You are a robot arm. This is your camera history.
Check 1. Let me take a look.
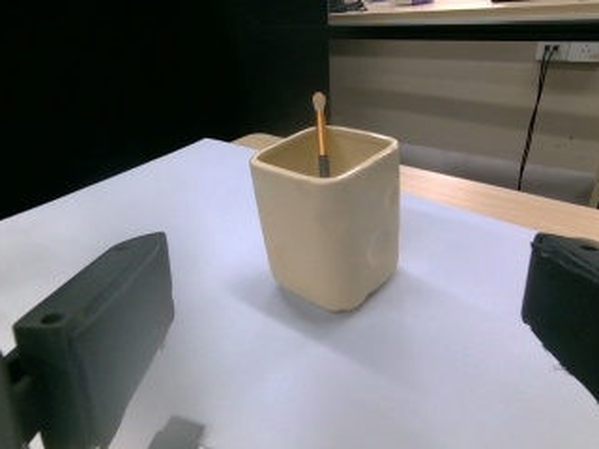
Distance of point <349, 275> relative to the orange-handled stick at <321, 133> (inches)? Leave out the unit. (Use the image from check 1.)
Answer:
4.4
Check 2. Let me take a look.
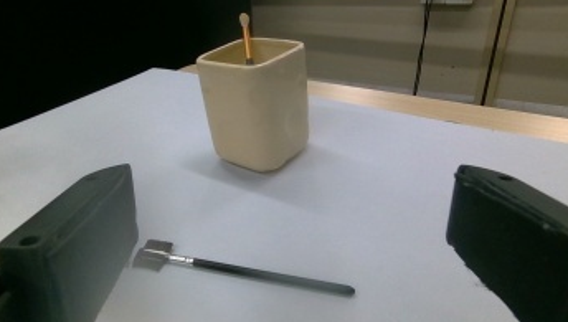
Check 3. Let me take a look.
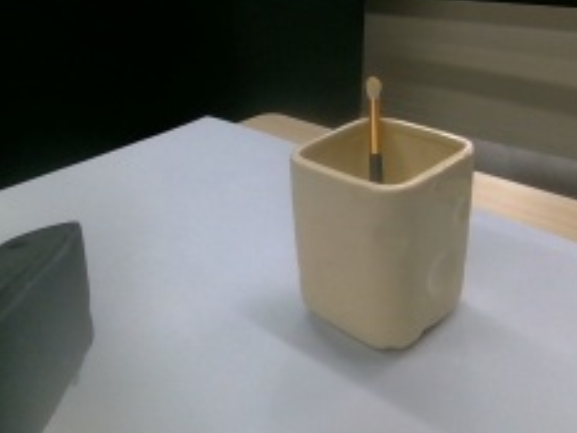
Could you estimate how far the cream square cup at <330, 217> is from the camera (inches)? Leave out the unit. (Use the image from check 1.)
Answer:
9.7
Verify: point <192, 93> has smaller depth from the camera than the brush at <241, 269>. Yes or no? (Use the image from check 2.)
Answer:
No
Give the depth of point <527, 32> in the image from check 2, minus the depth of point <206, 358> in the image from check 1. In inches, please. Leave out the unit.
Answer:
38.8
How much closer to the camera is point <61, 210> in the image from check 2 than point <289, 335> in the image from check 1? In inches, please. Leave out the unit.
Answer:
8.6
